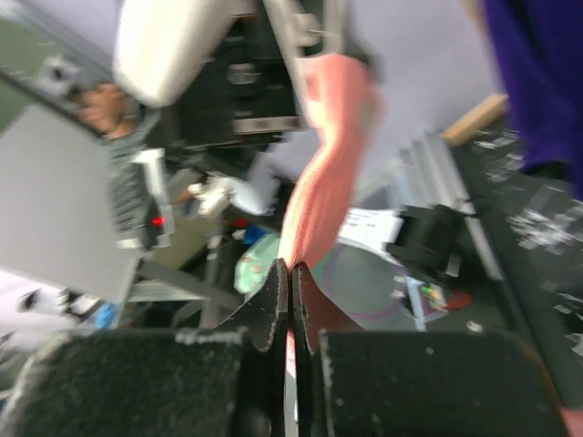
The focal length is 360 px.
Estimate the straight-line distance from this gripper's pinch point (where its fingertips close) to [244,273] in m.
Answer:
0.78

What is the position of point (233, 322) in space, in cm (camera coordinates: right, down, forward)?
(-1.5, 2.4, 8.4)

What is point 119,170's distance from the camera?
0.78 metres

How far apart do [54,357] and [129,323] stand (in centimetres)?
294.5

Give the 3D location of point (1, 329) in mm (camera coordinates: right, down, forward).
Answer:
(-2065, 750, 2480)

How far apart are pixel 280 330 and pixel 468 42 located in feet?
2.04

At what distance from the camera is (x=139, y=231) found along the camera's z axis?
0.63 m

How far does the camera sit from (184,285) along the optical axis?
2.37 m

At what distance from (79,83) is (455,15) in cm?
60.7

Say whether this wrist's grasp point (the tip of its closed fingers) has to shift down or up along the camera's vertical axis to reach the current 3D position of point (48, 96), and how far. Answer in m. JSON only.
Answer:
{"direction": "up", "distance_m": 0.199}

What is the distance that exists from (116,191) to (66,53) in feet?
1.10

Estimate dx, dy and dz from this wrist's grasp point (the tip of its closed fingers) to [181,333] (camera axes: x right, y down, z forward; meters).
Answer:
(-0.009, -0.009, -0.115)

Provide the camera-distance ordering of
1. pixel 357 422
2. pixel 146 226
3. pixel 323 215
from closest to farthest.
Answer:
pixel 357 422 → pixel 323 215 → pixel 146 226

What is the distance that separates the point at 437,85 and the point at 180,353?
0.69 meters

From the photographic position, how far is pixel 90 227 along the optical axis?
2078mm

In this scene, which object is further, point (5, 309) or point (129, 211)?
point (5, 309)

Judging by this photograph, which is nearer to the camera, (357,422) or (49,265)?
(357,422)

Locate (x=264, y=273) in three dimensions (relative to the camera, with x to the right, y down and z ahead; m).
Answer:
(-0.076, 0.127, 0.887)

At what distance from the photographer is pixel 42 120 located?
2.20 m

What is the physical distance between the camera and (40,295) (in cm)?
256.4

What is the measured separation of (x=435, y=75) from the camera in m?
0.60

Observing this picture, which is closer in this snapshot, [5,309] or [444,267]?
[444,267]

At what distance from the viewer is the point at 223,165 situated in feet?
1.20

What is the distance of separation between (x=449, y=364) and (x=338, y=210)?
10.8 cm

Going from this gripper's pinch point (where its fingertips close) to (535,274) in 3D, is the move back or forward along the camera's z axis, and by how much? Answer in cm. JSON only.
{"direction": "forward", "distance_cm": 28.7}

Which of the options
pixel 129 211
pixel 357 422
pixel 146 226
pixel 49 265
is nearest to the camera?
pixel 357 422

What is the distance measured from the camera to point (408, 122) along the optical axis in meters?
0.68
